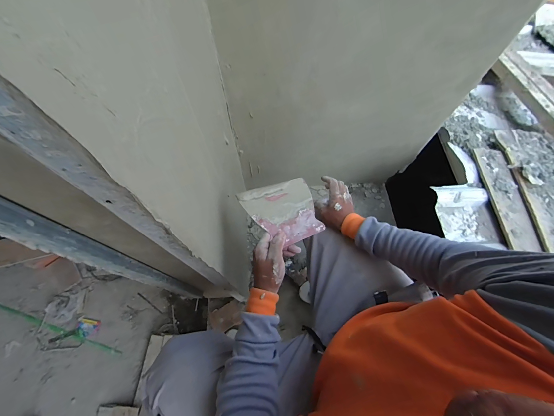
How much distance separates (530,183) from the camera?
826 mm

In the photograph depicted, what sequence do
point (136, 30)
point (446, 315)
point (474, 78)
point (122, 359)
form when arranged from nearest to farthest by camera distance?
point (136, 30) → point (446, 315) → point (474, 78) → point (122, 359)

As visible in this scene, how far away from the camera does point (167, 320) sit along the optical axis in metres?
1.263

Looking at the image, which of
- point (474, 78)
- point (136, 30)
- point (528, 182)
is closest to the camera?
point (136, 30)

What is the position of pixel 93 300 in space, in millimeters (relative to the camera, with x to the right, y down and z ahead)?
(-950, 479, 1286)

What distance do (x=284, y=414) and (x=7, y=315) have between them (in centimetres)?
160.7

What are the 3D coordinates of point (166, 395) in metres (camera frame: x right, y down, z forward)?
(-0.187, 0.319, 0.422)

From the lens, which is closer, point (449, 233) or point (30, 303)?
point (449, 233)

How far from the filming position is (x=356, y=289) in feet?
1.707

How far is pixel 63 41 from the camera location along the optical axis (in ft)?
0.408

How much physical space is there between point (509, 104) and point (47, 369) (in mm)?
2469

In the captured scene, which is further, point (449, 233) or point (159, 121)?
point (449, 233)

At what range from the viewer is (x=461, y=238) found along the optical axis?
76.1cm

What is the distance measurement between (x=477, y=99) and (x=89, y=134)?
143.6 centimetres

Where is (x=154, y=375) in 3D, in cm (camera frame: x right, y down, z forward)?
(-22.1, 30.1, 44.8)

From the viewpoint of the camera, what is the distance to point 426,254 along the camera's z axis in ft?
1.452

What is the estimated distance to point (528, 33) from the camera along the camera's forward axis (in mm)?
1382

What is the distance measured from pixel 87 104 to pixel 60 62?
22 mm

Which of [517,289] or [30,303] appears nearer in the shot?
[517,289]

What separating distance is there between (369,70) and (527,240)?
0.691 m

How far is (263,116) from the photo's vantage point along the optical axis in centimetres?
78.6

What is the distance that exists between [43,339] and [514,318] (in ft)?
5.827

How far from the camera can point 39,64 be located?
109mm
